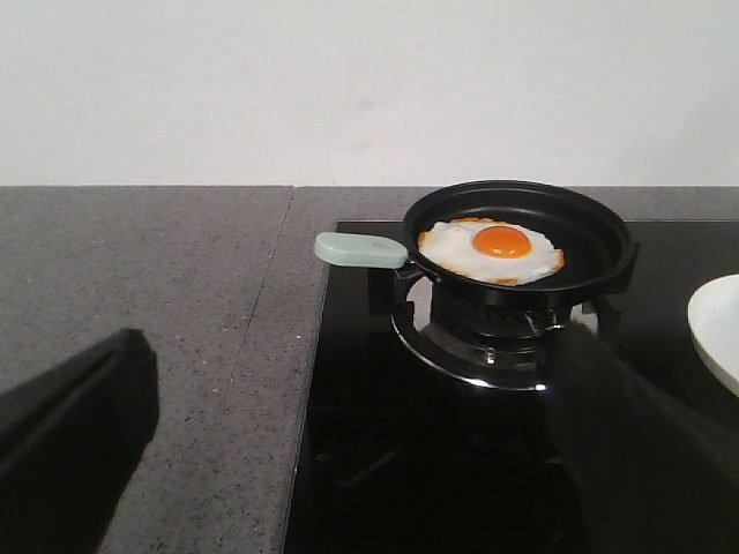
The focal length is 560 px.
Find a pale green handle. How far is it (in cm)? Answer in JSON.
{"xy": [340, 248], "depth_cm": 35.5}
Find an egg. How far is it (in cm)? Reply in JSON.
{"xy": [489, 251], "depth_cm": 42.5}
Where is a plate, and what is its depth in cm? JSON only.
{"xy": [714, 302], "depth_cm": 45.5}
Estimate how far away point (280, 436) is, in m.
0.37
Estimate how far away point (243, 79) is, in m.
0.64
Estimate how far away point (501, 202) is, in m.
0.50
